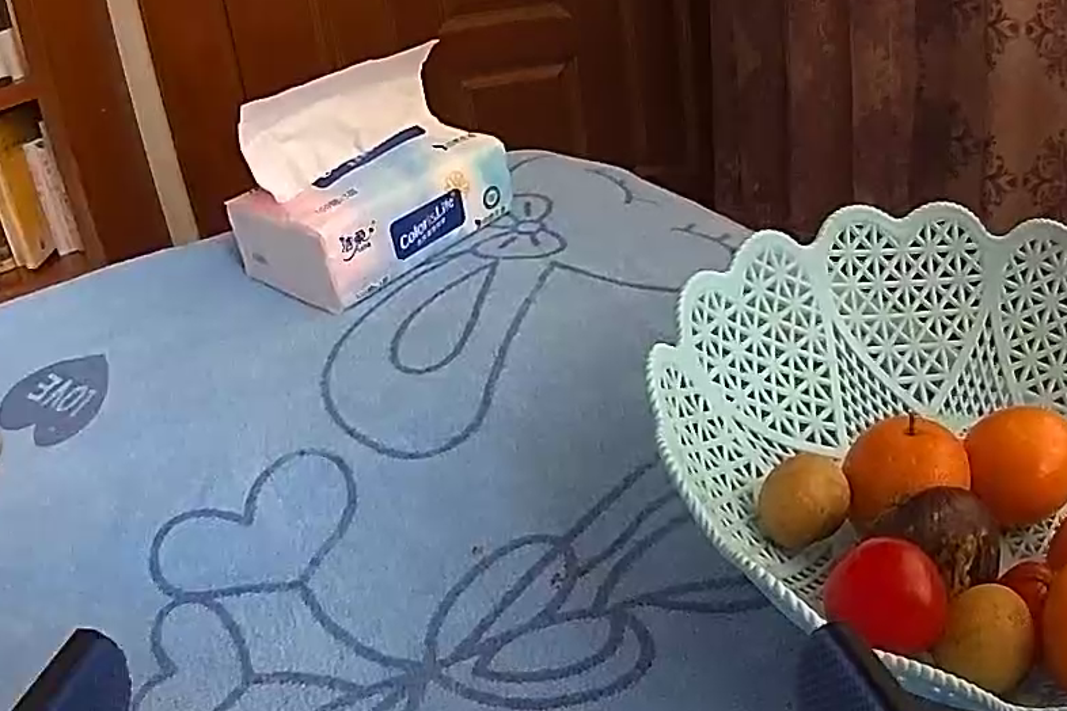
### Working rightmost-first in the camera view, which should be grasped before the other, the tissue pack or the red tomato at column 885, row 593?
the red tomato

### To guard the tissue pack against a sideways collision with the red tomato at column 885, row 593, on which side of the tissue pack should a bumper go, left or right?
right

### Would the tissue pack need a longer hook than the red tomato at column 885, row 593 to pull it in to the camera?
yes

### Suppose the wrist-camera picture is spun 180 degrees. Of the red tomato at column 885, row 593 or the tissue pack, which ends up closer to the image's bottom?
the tissue pack

